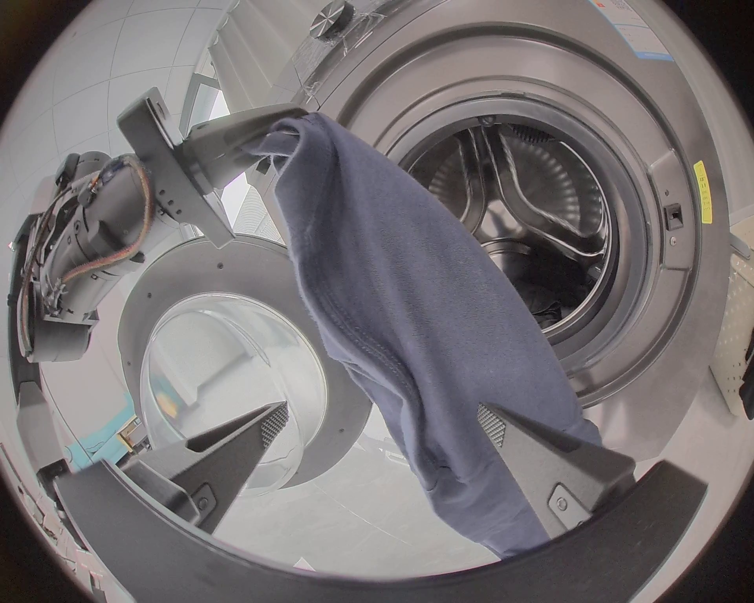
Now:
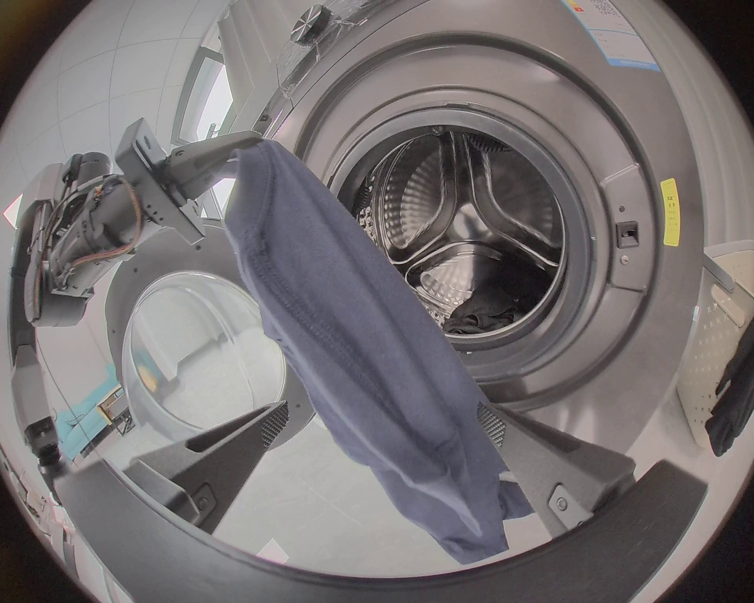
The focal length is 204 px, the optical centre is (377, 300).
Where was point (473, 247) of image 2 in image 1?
[503, 245]
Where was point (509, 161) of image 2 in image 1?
[526, 155]
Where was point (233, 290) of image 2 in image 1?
[260, 309]
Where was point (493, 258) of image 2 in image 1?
[525, 254]
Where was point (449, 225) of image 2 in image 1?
[478, 225]
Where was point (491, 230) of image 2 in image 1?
[521, 225]
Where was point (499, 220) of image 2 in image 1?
[528, 215]
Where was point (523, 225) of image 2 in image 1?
[553, 217]
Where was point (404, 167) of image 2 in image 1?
[422, 171]
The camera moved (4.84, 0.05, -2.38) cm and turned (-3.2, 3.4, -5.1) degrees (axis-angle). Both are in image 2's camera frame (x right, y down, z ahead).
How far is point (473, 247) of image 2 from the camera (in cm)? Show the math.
In image 1: (503, 245)
Lens distortion: too large to triangulate
Depth ≈ 44.3 cm
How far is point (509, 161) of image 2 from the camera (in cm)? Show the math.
In image 1: (526, 155)
Lens distortion: too large to triangulate
Depth ≈ 31.6 cm
